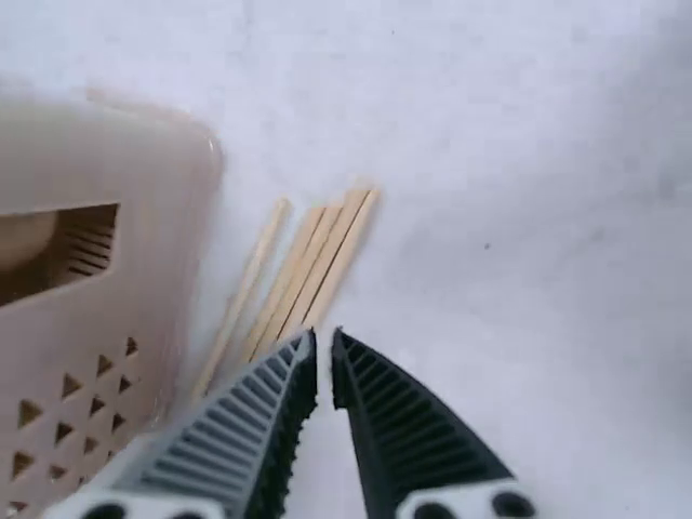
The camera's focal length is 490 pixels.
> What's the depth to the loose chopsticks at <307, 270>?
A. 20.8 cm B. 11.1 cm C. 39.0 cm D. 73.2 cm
A
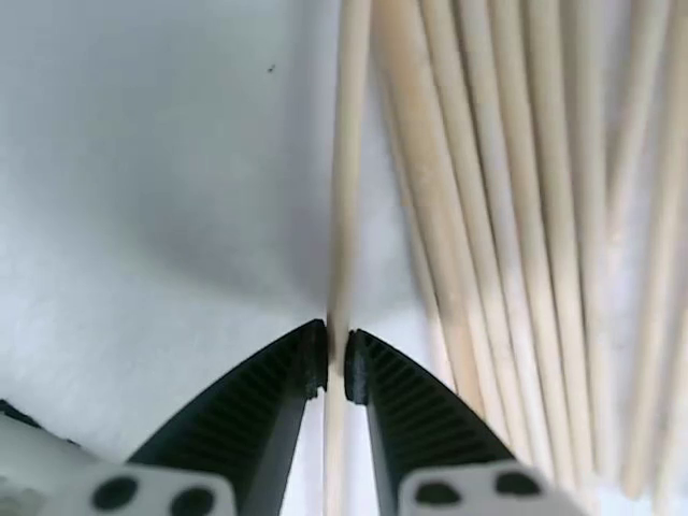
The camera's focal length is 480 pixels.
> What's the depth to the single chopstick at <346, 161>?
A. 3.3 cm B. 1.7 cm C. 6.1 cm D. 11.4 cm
D
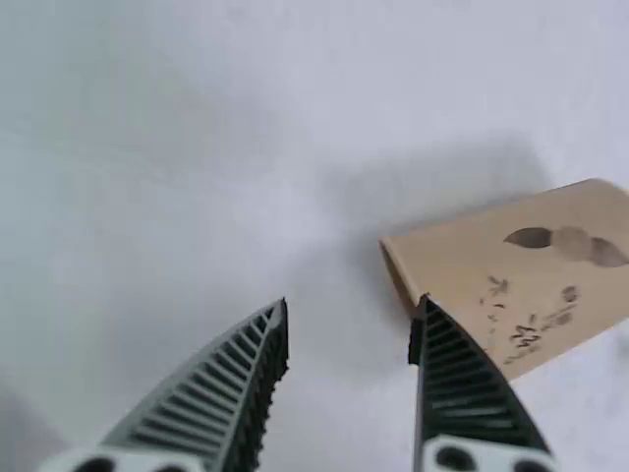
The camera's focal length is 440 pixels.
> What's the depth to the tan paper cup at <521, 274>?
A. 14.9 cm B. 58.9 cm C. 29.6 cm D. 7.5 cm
A
